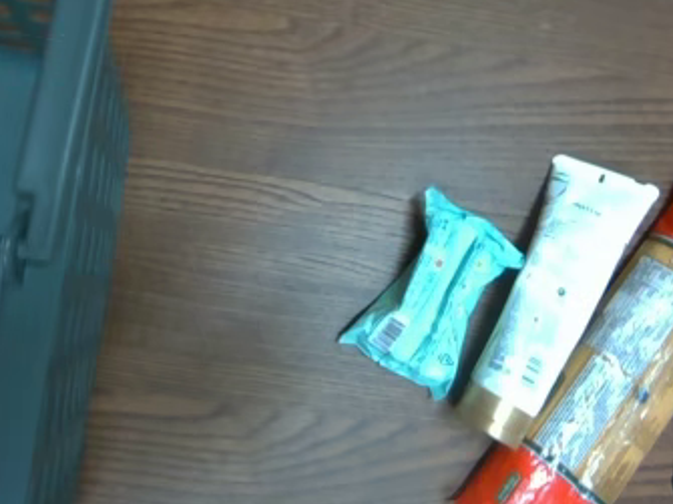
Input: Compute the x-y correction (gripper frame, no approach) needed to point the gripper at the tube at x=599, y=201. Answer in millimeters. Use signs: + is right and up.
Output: 196, -131
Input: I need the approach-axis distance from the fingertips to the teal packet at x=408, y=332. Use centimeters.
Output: 28.5
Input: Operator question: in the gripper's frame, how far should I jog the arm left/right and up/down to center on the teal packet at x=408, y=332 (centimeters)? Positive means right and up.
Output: 5.6, -19.8
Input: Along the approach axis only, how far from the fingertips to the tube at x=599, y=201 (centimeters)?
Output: 34.9
